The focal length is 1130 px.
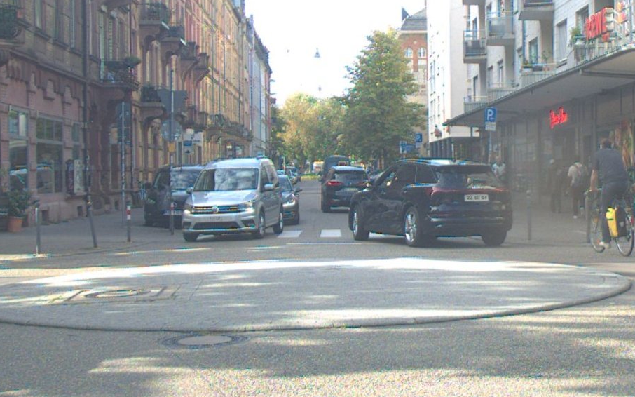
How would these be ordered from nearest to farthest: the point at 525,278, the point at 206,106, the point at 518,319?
the point at 518,319
the point at 525,278
the point at 206,106

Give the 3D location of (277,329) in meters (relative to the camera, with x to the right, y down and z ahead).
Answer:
(-0.35, 1.11, 10.17)

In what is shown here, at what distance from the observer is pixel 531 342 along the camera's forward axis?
29.4ft

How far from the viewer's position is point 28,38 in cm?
3190

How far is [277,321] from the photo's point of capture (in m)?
10.4

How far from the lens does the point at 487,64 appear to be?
55135mm

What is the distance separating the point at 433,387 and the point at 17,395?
2.72 metres

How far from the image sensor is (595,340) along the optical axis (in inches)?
357

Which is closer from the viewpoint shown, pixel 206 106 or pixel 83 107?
pixel 83 107

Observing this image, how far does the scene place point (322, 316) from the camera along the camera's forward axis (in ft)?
35.1

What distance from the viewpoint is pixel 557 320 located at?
10261 millimetres

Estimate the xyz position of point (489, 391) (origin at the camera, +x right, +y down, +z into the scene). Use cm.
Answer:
(112, 120, 736)

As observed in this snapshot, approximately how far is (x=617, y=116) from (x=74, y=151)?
1782 centimetres

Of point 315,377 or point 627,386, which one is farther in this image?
point 315,377

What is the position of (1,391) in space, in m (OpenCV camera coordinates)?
(-2.11, 1.23, 7.87)

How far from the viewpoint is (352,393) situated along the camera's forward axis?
7508 millimetres

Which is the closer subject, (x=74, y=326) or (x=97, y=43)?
(x=74, y=326)

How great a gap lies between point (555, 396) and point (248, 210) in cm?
1853

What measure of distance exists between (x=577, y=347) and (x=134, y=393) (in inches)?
137

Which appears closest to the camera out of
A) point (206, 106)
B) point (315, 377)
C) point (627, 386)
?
point (627, 386)

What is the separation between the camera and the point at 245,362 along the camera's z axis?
8625 millimetres

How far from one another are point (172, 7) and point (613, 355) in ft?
186

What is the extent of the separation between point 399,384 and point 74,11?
33410 millimetres
